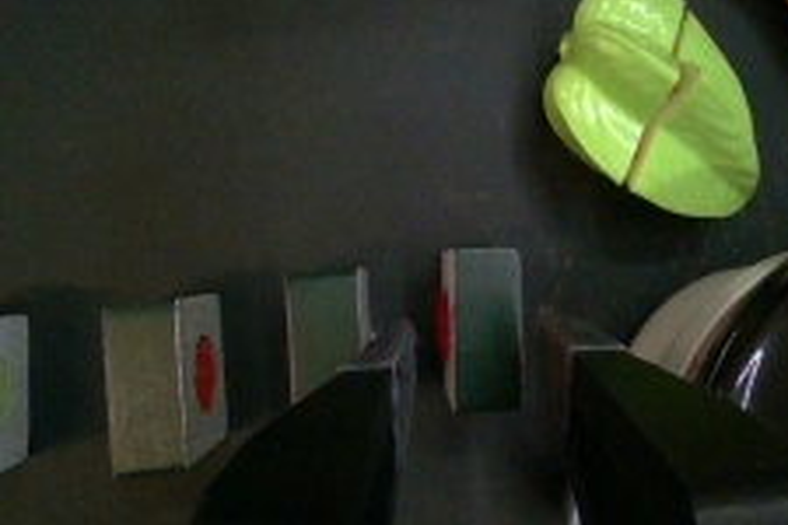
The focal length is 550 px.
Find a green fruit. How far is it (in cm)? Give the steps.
Location: (639, 92)
Edge pixels: (562, 42), (755, 149)
Apparent span = sqrt((755 - 562)**2 + (149 - 42)**2) = 221 px
True span ~ 6.8 cm
Distance from the camera = focal length * true span / apparent span = 550 * 6.8 / 221 = 16.9 cm
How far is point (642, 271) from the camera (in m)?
0.211
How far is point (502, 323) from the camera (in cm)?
17.3
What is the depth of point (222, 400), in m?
0.196
